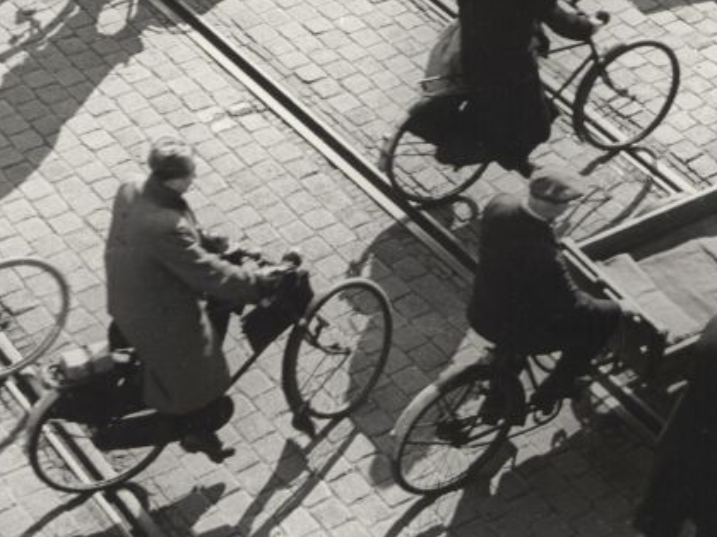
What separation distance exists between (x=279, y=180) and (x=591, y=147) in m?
2.12

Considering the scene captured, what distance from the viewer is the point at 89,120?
33.8ft

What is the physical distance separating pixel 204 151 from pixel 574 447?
10.9ft

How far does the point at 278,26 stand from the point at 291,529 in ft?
14.6

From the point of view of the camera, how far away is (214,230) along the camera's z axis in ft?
31.4

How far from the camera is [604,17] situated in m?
9.40

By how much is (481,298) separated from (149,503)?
2.08 meters

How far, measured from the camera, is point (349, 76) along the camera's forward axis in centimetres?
1071

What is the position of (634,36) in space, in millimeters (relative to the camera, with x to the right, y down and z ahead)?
(2048, -1725, 11049)

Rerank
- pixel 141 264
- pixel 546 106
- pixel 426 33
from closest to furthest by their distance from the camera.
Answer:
pixel 141 264 < pixel 546 106 < pixel 426 33

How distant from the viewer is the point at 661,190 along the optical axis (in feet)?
32.6

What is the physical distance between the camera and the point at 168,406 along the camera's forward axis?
764 cm

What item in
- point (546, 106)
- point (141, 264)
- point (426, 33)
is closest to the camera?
point (141, 264)

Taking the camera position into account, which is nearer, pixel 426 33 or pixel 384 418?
pixel 384 418

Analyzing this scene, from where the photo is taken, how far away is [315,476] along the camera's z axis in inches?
324

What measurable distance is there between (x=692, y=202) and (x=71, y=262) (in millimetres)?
3760

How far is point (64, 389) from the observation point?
7.55 m

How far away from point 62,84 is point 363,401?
3.53 m

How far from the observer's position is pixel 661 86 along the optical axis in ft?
34.6

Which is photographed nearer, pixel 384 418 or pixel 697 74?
pixel 384 418

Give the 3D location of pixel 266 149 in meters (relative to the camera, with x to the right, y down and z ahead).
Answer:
(-0.62, -0.80, 10.17)

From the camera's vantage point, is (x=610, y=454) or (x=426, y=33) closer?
(x=610, y=454)

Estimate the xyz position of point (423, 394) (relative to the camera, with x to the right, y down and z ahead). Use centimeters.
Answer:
(33, 63, 758)
